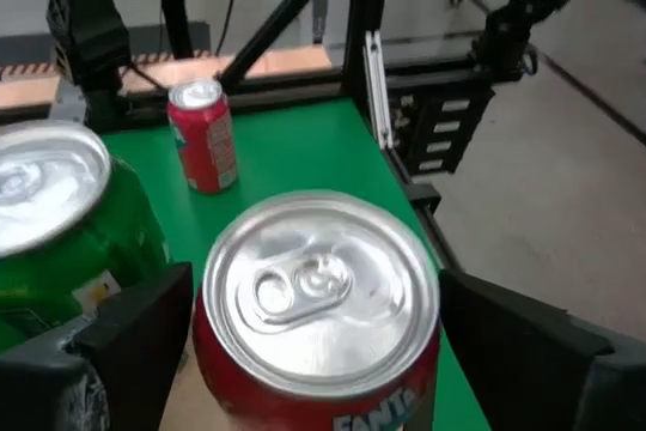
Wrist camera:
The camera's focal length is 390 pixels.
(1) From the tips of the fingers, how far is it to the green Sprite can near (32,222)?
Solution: 3.0 inches
